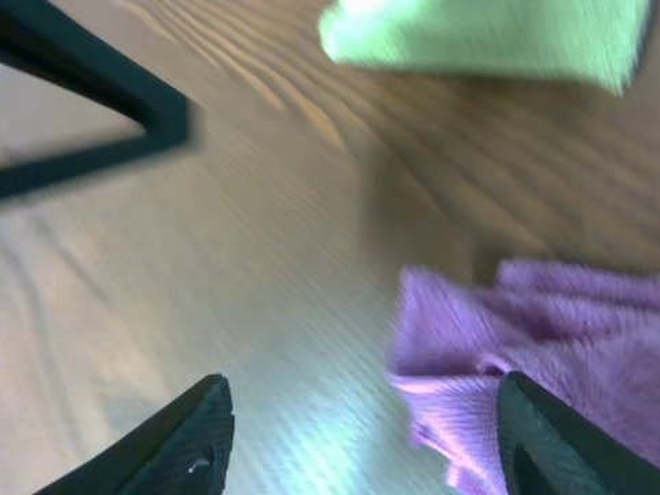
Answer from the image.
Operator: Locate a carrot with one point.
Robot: carrot not visible
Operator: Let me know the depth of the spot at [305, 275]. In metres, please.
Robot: 0.254 meters
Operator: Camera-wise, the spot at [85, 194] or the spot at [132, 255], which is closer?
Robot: the spot at [132, 255]
